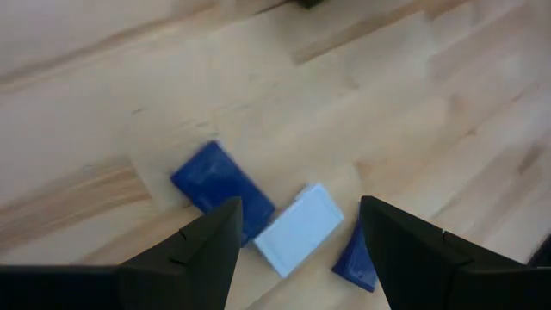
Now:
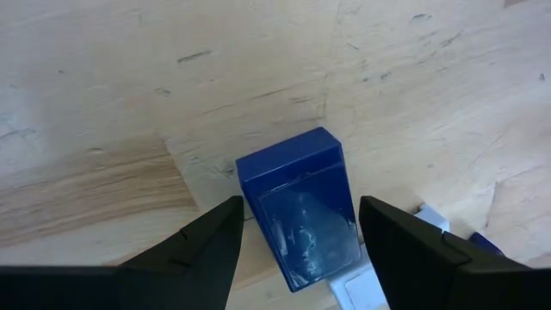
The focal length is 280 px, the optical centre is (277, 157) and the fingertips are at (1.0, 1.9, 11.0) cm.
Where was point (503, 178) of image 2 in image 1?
[356, 159]
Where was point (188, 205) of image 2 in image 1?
[145, 199]
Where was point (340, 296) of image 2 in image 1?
[261, 247]
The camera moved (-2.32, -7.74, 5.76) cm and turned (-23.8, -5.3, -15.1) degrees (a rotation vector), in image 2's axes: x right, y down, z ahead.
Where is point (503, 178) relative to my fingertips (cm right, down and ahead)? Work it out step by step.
Match in image 1: (356, 159)
Lens distortion: small
With the camera's turn undone = (356, 159) rotated by (23.8, 5.3, 15.1) degrees = (405, 63)
Parallax in y = 63 - 178 = -115 px
Pixels from centre = 63 - 157 = -94 px
Depth = (focal length · move down - pixels from centre · move ahead) / parallax = (280 · (-7.74) - (-94) · 5.76) / (-115) = (-2167.2 - (-541.44)) / (-115) = -1625.76 / (-115) = 14.1 cm
Right of the camera = (x - centre x) · depth / focal length = (503 - 277) · 14.1 / 280 = 11.4 cm
Down from the camera = (y - centre y) · depth / focal length = (178 - 157) · 14.1 / 280 = 1.1 cm
Offset = (right, down, depth) - fingertips = (11.4, 1.1, 14.1) - (1.0, 1.9, 11.0) = (10.4, -0.8, 3.1) cm
Between the fingers? no
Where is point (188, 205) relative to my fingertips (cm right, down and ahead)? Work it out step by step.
Match in image 1: (145, 199)
Lens distortion: small
With the camera's turn undone = (145, 199) rotated by (23.8, 5.3, 15.1) degrees = (179, 49)
Parallax in y = 49 - 205 = -156 px
Pixels from centre = 49 - 157 = -108 px
Depth = (focal length · move down - pixels from centre · move ahead) / parallax = (280 · (-7.74) - (-108) · 5.76) / (-156) = (-2167.2 - (-622.08)) / (-156) = -1545.12 / (-156) = 9.9 cm
Right of the camera = (x - centre x) · depth / focal length = (188 - 277) · 9.9 / 280 = -3.1 cm
Down from the camera = (y - centre y) · depth / focal length = (205 - 157) · 9.9 / 280 = 1.7 cm
Offset = (right, down, depth) - fingertips = (-3.1, 1.7, 9.9) - (1.0, 1.9, 11.0) = (-4.1, -0.2, -1.1) cm
Between the fingers? maybe
